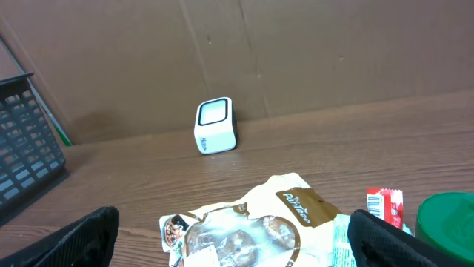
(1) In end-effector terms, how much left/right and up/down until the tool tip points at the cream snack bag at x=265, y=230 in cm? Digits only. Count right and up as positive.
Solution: (3.6, -15.6)
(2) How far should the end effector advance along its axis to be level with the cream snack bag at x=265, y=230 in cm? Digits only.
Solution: 14.3
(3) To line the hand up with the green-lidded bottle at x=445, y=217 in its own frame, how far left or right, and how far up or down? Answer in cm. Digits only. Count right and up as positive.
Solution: (15.4, -5.8)
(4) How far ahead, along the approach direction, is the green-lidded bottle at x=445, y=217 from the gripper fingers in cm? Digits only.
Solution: 6.2
